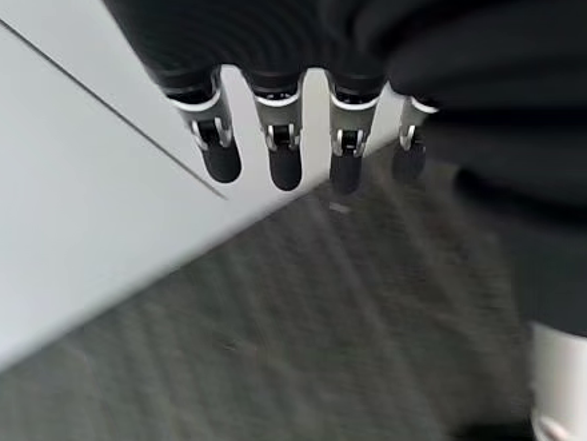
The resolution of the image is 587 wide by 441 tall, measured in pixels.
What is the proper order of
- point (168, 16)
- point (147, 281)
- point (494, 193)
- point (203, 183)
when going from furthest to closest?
point (147, 281), point (203, 183), point (168, 16), point (494, 193)

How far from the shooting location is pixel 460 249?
0.550 meters

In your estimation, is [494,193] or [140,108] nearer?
[494,193]

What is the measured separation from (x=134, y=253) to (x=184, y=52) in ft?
2.049

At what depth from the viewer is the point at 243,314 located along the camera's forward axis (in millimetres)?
633

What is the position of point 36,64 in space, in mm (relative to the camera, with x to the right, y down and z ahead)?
(-192, -115, 361)

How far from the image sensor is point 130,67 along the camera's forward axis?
38.6 cm

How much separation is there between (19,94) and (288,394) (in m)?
0.449

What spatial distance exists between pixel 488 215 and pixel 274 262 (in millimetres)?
586

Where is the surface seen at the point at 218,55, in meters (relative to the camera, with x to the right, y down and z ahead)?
(-0.015, -0.033, 0.092)

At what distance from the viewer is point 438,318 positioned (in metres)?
0.532

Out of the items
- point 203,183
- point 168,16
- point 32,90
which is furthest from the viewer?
point 203,183

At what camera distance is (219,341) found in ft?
2.078

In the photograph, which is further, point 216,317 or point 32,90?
point 216,317

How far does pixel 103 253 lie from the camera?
0.643 m

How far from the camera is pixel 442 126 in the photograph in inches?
2.56

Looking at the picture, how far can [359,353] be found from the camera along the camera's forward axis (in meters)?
0.556

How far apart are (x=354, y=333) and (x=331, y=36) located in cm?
53.0

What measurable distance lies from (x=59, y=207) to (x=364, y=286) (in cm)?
38.5

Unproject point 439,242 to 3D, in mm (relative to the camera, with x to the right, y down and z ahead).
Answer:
(205, 31, 562)

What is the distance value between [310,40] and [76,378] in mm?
766

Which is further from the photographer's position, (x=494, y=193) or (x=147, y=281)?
(x=147, y=281)

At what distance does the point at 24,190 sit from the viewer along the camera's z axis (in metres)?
0.479
